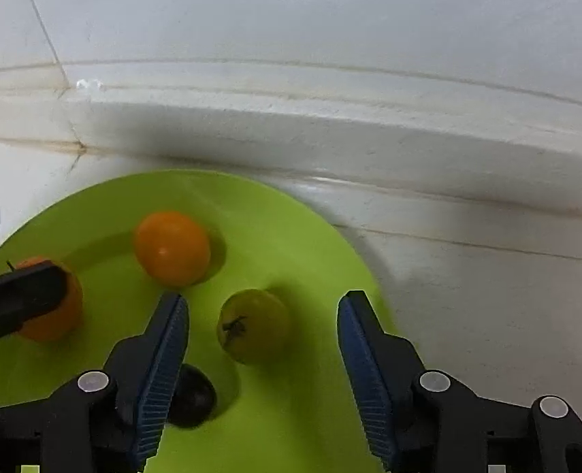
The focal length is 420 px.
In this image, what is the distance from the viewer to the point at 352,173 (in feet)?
0.711

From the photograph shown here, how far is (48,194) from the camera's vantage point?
240mm

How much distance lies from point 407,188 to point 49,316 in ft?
0.598

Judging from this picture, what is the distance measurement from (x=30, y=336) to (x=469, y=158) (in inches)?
8.64

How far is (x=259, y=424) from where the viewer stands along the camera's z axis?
149mm

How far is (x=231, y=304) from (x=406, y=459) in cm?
9.8

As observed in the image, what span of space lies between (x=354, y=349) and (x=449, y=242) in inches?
4.50

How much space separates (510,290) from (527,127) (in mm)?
77

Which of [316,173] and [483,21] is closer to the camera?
[483,21]

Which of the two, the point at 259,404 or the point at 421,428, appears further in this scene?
the point at 259,404

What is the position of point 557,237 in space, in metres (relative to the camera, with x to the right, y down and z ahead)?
(0.140, 0.004, 0.189)

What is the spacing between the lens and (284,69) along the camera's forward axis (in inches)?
7.56

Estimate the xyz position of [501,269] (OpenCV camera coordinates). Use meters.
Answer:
(0.101, 0.018, 0.184)

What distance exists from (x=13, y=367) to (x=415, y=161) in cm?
22.2

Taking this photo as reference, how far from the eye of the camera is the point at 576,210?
0.629ft

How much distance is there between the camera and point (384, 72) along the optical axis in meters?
0.180

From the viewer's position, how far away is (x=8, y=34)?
20.7 cm

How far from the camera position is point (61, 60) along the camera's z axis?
0.717 feet

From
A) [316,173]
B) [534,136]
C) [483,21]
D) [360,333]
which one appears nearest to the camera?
[360,333]

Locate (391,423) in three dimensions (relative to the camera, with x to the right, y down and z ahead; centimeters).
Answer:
(2.0, 3.7, 7.6)

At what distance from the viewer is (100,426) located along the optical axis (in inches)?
2.76

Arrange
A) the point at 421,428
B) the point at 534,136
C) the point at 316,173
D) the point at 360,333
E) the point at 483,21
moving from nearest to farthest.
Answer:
the point at 421,428 → the point at 360,333 → the point at 483,21 → the point at 534,136 → the point at 316,173

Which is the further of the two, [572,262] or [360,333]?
[572,262]
